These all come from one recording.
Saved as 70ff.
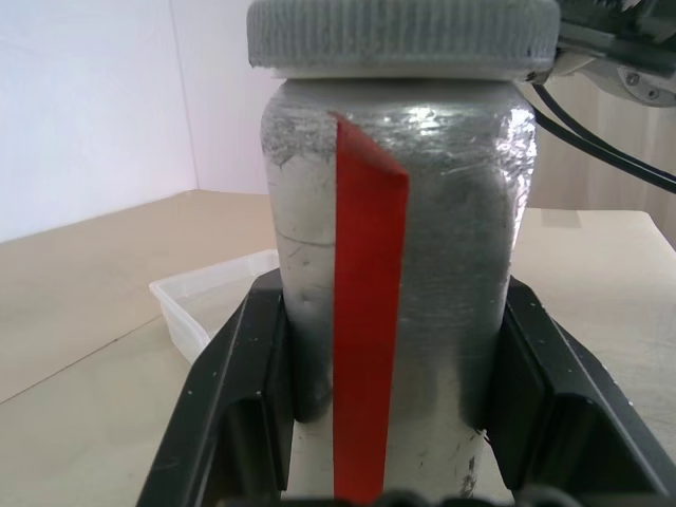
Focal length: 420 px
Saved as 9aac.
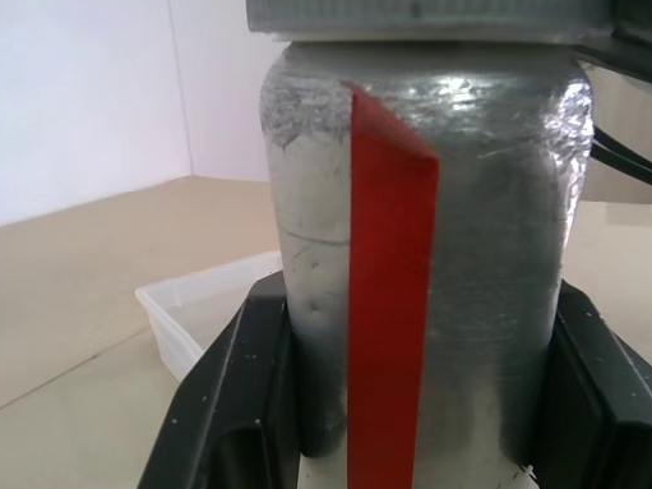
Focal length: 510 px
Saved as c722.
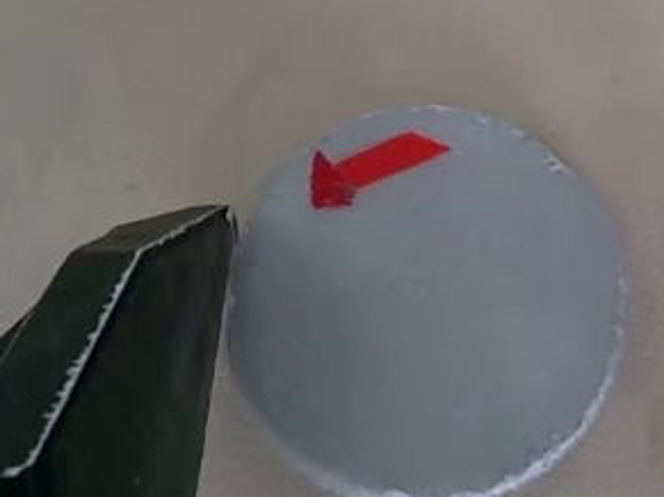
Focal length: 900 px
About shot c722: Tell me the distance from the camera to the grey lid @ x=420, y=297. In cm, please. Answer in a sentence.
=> The camera is 10.6 centimeters from the grey lid @ x=420, y=297.
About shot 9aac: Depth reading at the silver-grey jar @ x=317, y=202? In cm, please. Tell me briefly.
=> 6.2 centimeters.
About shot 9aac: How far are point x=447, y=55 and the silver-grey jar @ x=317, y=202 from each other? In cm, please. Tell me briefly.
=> Approximately 2.3 centimeters.
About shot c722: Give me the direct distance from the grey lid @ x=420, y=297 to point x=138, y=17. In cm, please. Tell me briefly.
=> Just about 6.4 centimeters.
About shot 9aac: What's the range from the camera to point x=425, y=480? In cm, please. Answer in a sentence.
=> I'd estimate 7.2 centimeters.
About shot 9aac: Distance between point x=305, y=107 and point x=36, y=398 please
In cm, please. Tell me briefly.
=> Around 31.7 centimeters.
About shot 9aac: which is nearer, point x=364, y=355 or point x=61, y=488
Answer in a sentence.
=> Point x=364, y=355 is closer to the camera.
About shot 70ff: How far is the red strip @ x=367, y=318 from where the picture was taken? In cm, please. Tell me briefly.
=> Roughly 6.1 centimeters from the viewpoint.
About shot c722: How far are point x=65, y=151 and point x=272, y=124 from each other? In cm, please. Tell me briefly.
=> Just about 3.0 centimeters.
